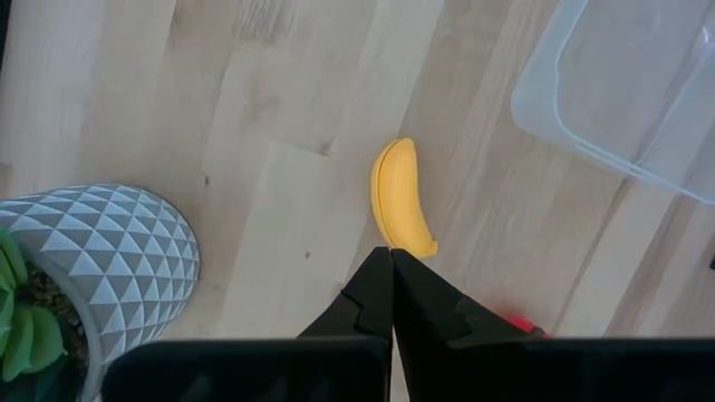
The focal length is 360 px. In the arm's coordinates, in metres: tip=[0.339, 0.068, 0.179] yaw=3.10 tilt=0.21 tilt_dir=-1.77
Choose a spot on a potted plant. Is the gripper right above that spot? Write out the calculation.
Potted plant: at (78, 280)
Spot straight below the gripper: (367, 198)
Offset right in the image ≈ -0.145 m
Offset up in the image ≈ -0.027 m
Image right, in the arm's axes = (cos(yaw), sin(yaw)) = (cos(3.10), sin(3.10)) = (-0.999, 0.042)
Image up, in the arm's axes = (-sin(yaw), cos(yaw)) = (-0.042, -0.999)
Move = offset right * image right + offset up * image up = -0.145 * (-0.999, 0.042) + (-0.027) * (-0.042, -0.999) = (0.146, 0.021) m
Target = tip + move = (0.339, 0.068) + (0.146, 0.021) = (0.485, 0.089) m
Distance to move = sqrt(0.146^2 + 0.021^2) = 0.148 m
Lined up (within 0.02 m)? 0.148 >= 0.02, so no
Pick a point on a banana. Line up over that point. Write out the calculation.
Banana: at (401, 207)
Spot straight below the gripper: (367, 198)
Offset right in the image ≈ 0.024 m
Offset up in the image ≈ -0.005 m
Image right, in the arm's axes = (cos(yaw), sin(yaw)) = (cos(3.10), sin(3.10)) = (-0.999, 0.042)
Image up, in the arm's axes = (-sin(yaw), cos(yaw)) = (-0.042, -0.999)
Move = offset right * image right + offset up * image up = 0.024 * (-0.999, 0.042) + (-0.005) * (-0.042, -0.999) = (-0.024, 0.006) m
Target = tip + move = (0.339, 0.068) + (-0.024, 0.006) = (0.315, 0.074) m
Distance to move = sqrt((-0.024)^2 + 0.006^2) = 0.025 m
Lined up already (within 0.02 m)? 0.025 >= 0.02, so no
